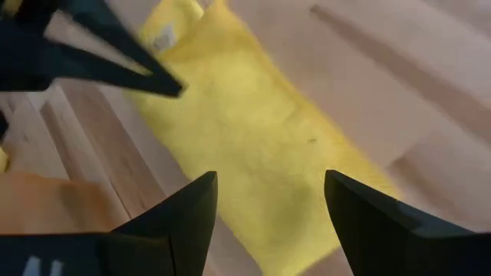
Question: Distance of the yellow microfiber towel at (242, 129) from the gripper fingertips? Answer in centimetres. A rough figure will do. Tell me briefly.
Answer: 8 cm away.

